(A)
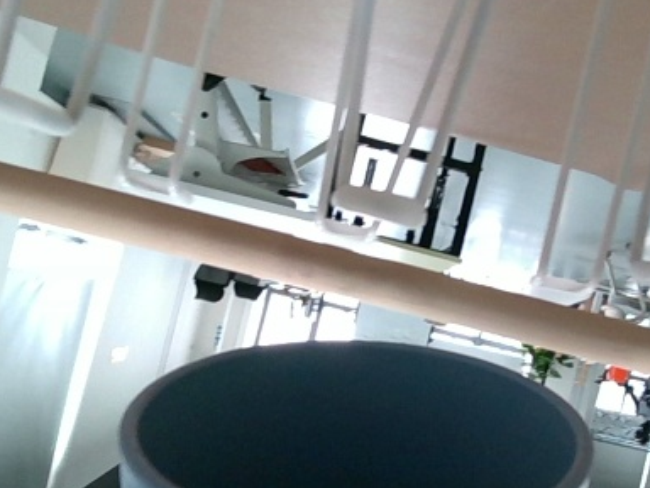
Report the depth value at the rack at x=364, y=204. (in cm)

14.7 centimetres

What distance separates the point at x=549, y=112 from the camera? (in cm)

46.3 centimetres

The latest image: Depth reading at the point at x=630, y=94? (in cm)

39.1 centimetres

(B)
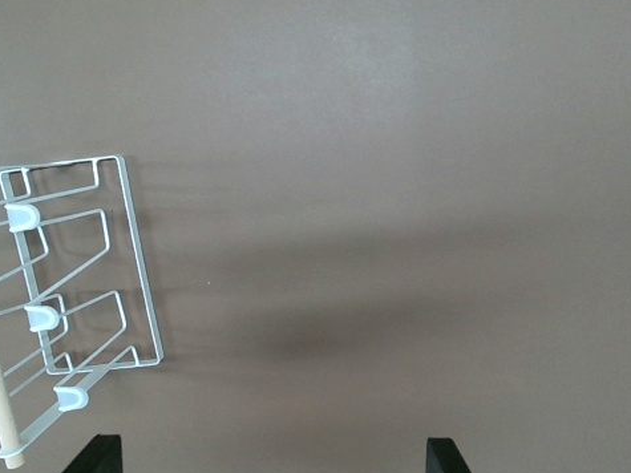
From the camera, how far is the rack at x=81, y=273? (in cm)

54.6 centimetres

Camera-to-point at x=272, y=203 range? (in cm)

52.0 centimetres

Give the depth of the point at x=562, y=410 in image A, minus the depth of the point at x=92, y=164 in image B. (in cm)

-41.0 centimetres

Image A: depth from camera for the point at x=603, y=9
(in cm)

27.1 centimetres

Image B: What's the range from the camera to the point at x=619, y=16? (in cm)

46.8 centimetres

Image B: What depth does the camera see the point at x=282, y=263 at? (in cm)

53.0 centimetres

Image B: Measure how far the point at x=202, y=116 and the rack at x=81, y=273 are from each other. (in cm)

21.3 centimetres

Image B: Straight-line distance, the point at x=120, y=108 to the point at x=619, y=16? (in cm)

47.5 centimetres

